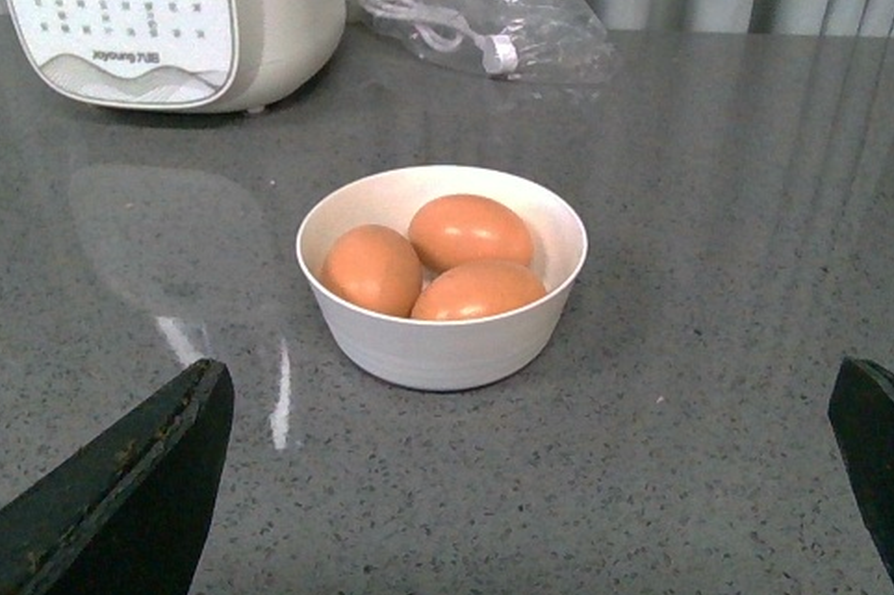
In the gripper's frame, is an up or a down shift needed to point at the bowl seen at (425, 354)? To aim directly at the bowl seen at (425, 354), the end effector must shift, in its own frame, down.
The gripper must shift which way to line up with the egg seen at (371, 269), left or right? The egg seen at (371, 269) is positioned to the gripper's left.
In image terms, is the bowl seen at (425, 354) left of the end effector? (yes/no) yes
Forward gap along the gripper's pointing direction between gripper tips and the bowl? Along the gripper's pointing direction, the bowl lies ahead of the fingertips by 13.1 cm.
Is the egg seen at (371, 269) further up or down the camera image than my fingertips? In the camera image, the egg seen at (371, 269) appears further up.
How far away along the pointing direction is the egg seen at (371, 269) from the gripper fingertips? The axial distance from the jaws to the egg seen at (371, 269) is 16.7 cm.
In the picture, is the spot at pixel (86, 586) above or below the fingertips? In the picture, the spot at pixel (86, 586) is below the fingertips.
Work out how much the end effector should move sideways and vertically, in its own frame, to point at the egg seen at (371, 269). The alignment correction needed for the egg seen at (371, 269) in the end effector's frame is 4.2 cm to the left and 9.6 cm down.
